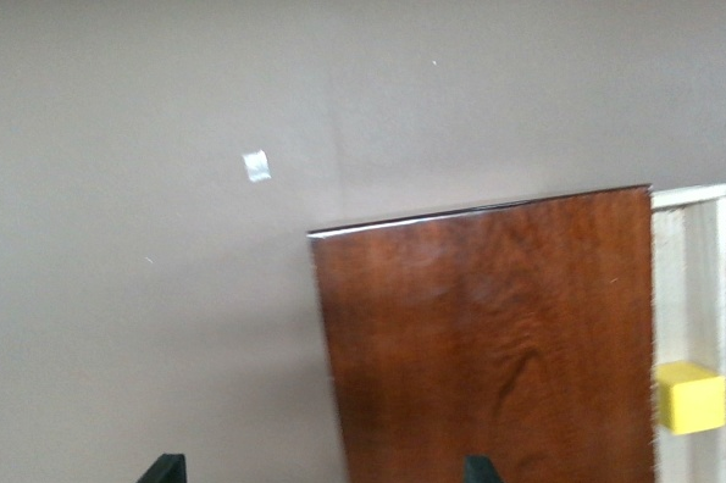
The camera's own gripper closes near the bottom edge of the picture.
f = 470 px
By how much should the gripper move forward to bring its tips level with the little yellow block @ [693, 393]?
A: 26.2 centimetres B: 14.2 centimetres
-> A: 26.2 centimetres
How far sideways must you move the gripper to be aligned with the little yellow block @ [693, 393]?
A: left: 32.7 centimetres B: right: 32.7 centimetres
-> B: right: 32.7 centimetres
